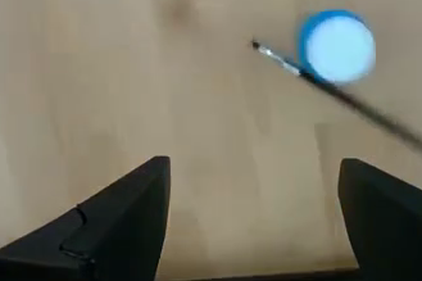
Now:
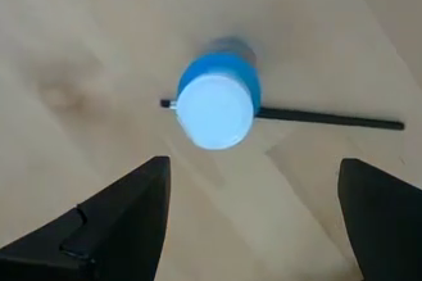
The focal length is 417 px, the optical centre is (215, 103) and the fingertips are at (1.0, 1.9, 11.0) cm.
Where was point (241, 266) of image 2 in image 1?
[244, 215]
